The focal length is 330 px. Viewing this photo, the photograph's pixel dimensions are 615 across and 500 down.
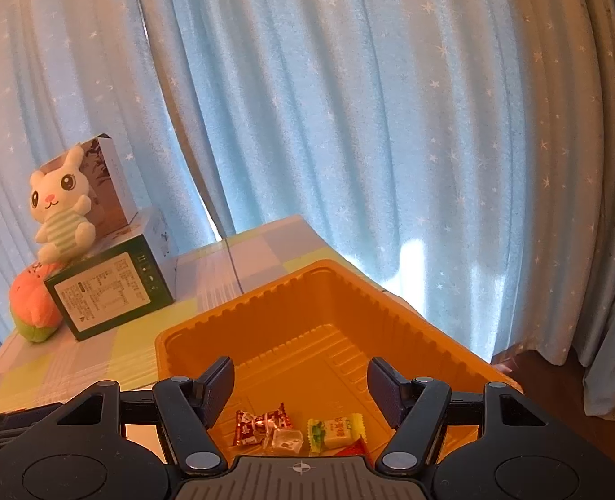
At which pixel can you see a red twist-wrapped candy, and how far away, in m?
[259, 424], 0.250 m

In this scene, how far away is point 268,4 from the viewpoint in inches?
23.16

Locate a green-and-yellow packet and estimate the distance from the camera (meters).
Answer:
[335,428], 0.236 meters

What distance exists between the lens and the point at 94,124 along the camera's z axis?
690mm

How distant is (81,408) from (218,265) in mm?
553

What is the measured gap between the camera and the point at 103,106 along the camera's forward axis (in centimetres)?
66.9

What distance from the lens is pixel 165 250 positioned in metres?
0.594

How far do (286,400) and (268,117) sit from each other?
23.85 inches

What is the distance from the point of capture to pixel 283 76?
2.163ft

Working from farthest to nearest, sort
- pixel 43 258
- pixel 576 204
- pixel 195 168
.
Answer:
pixel 576 204
pixel 195 168
pixel 43 258

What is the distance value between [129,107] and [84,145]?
170 millimetres

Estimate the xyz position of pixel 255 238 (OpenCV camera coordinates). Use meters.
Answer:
(-0.105, -0.023, 0.682)

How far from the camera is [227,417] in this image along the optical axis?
0.919 feet

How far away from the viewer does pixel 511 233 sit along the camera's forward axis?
0.800m

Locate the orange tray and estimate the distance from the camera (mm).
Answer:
[414,327], 248 mm

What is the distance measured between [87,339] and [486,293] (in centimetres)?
96.7

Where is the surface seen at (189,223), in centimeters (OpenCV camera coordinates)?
(-26.5, -6.2, 73.0)

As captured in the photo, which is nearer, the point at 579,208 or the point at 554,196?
the point at 579,208

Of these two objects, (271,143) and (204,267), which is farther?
(271,143)

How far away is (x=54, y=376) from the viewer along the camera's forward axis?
1.277 ft
